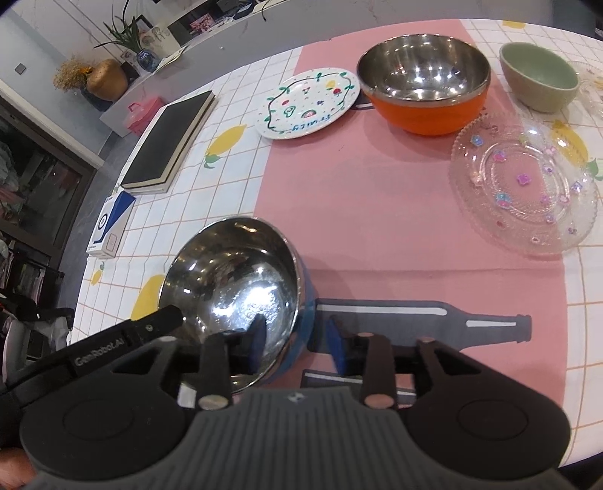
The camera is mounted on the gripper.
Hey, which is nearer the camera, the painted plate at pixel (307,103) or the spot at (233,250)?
the spot at (233,250)
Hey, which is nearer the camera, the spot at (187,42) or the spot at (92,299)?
the spot at (92,299)
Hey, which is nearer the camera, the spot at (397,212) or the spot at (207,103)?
the spot at (397,212)
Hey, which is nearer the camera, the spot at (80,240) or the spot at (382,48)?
the spot at (382,48)
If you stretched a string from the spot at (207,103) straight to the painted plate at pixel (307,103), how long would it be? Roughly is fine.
around 227mm
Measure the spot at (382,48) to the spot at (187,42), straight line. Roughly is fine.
around 1831mm
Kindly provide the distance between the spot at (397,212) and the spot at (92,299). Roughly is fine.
around 500mm
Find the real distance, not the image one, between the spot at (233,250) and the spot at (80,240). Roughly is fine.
around 2089mm
